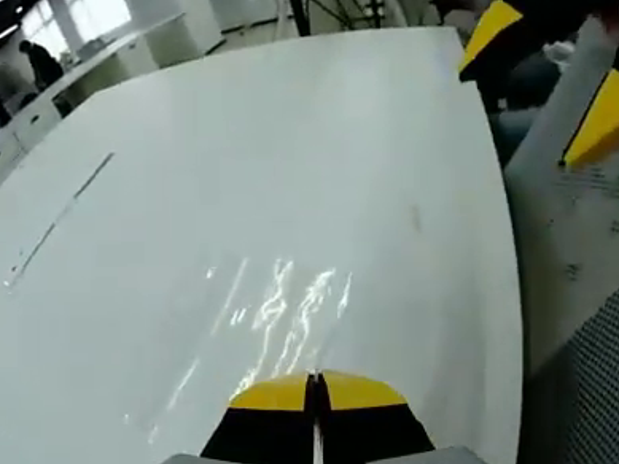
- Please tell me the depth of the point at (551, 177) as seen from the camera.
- Roughly 22.0 cm.
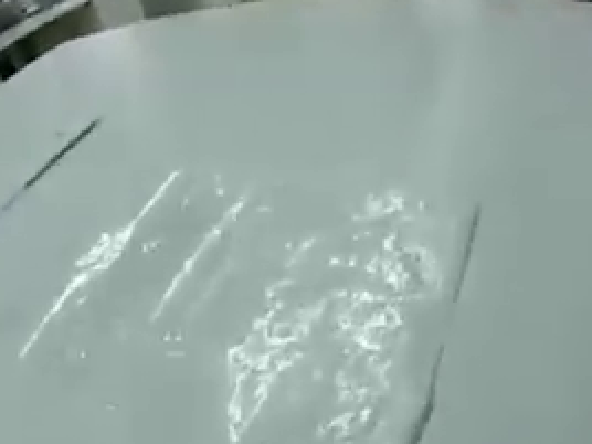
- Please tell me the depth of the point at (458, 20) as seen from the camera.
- Roughly 50.2 cm.
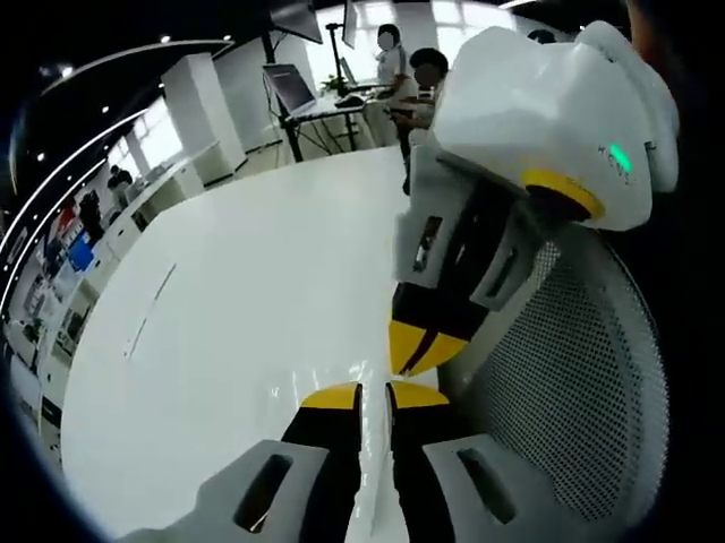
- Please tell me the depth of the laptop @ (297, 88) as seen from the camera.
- Roughly 73.7 cm.
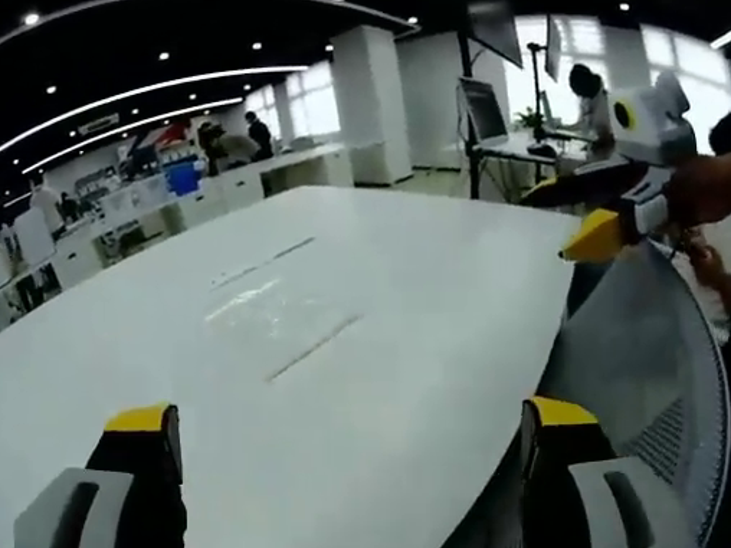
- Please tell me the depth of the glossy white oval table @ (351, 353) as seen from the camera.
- Roughly 37.7 cm.
